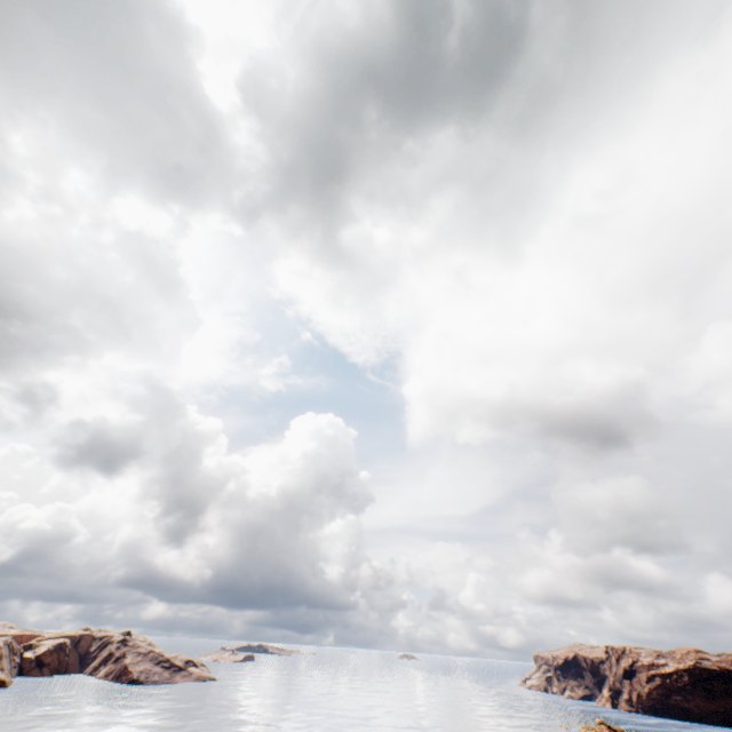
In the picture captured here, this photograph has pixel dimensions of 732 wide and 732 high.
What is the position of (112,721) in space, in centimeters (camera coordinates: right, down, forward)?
(-4220, 5916, 6097)

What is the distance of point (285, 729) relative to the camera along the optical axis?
2484 inches

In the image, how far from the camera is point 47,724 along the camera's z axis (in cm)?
5653

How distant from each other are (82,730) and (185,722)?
15.6m

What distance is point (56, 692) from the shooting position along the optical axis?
261 ft

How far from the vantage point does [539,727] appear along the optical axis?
7681 centimetres

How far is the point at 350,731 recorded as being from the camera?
211ft

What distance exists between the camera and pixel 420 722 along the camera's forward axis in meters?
74.7

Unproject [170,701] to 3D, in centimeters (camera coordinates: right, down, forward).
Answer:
(-4159, 7160, 7806)

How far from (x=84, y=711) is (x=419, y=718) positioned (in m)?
64.4

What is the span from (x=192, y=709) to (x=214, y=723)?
13.4 metres

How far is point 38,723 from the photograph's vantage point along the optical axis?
5684cm

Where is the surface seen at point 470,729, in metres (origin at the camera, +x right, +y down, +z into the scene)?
(20.57, 71.38, 71.94)

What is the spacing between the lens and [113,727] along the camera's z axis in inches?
2245

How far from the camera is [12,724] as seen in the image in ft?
182

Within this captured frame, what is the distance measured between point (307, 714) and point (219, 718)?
1832 cm
